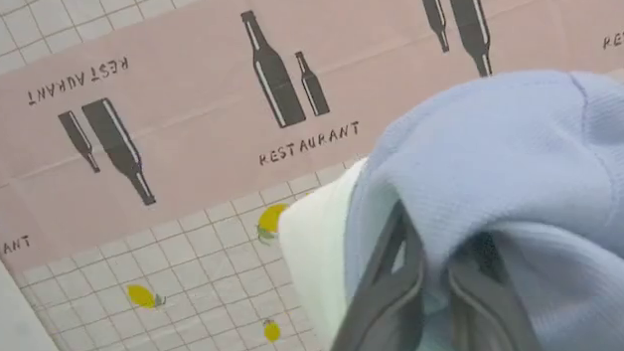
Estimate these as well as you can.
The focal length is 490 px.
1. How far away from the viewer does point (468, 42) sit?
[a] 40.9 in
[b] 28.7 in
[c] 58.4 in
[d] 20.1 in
[b] 28.7 in
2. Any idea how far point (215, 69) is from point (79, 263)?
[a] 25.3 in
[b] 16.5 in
[b] 16.5 in
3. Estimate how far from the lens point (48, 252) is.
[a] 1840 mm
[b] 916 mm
[b] 916 mm
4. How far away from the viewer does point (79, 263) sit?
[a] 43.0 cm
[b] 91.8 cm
[b] 91.8 cm
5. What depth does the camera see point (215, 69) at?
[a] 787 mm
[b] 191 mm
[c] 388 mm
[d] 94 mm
[a] 787 mm
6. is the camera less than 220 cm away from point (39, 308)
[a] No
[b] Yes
[b] Yes
